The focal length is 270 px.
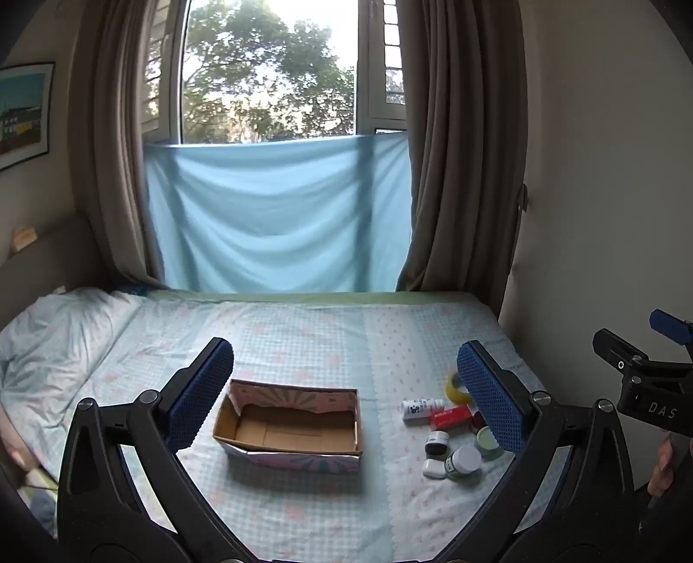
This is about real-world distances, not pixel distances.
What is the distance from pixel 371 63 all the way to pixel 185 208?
1.068 metres

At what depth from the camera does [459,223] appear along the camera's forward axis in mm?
959

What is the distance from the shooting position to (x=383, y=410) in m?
0.601

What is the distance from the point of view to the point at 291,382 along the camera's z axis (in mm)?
672

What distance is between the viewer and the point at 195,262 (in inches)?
47.66

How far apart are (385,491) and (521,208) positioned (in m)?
1.031

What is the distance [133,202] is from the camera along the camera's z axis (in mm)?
868

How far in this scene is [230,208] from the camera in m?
1.105

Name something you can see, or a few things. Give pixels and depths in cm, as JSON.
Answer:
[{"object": "white bottle", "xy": [421, 408], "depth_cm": 56.5}, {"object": "bed sheet", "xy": [303, 329], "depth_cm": 86.9}, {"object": "white-lidded jar", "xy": [464, 461], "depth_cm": 41.6}, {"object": "open cardboard box", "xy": [289, 427], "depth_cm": 54.4}, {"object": "red carton", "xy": [451, 417], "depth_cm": 52.8}]

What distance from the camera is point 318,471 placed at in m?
0.444

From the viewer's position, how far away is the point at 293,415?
57.7 cm

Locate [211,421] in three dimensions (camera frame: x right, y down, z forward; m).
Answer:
(-0.341, 0.394, 0.527)

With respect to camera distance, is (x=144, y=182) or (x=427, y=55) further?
(x=144, y=182)

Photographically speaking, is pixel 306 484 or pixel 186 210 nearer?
pixel 306 484

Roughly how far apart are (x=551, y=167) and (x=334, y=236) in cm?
96.5

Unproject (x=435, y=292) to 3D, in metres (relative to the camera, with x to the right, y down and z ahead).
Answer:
(0.378, 0.114, 1.083)

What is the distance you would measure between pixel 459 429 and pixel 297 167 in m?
1.086
